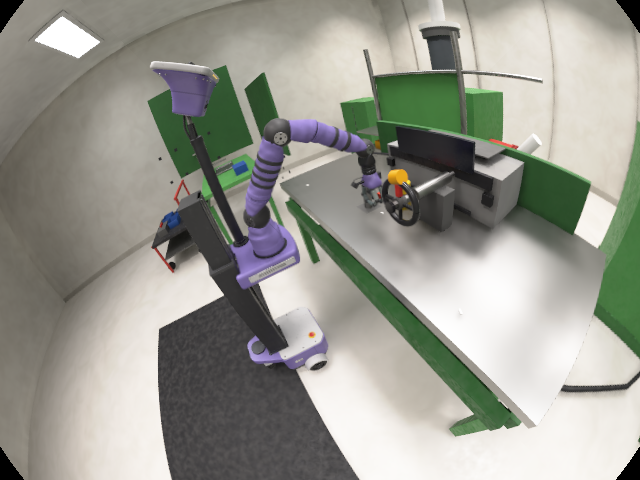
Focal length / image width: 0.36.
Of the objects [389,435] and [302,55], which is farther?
[302,55]

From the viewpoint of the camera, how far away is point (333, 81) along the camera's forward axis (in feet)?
13.228

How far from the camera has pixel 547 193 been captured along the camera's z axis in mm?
685

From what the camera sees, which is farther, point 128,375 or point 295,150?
point 295,150

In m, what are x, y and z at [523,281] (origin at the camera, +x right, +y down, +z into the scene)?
(0.729, 0.149, 0.584)

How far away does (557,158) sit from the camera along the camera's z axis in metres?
2.140

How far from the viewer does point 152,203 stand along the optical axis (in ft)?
11.809

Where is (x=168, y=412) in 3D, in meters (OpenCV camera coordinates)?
(-1.225, 1.394, 1.191)

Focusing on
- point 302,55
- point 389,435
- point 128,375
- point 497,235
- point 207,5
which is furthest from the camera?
point 302,55

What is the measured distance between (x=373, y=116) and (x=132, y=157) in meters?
4.399

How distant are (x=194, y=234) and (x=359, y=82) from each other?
16.828ft

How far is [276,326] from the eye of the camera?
1.327 meters

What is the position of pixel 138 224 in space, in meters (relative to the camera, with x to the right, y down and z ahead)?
(-3.656, -0.312, 3.610)

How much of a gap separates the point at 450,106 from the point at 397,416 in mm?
2108

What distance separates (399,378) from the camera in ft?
3.905

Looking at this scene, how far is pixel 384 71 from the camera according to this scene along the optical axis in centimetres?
432.5

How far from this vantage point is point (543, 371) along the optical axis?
344mm

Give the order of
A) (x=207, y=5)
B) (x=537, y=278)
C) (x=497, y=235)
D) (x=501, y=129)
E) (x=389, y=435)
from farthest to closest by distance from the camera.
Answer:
(x=207, y=5) > (x=501, y=129) > (x=389, y=435) > (x=497, y=235) > (x=537, y=278)

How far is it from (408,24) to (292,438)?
6.539m

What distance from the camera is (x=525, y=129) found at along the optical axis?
97.92 inches

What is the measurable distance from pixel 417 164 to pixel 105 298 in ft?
15.899

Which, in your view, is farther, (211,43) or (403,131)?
(211,43)

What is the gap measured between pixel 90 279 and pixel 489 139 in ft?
24.904
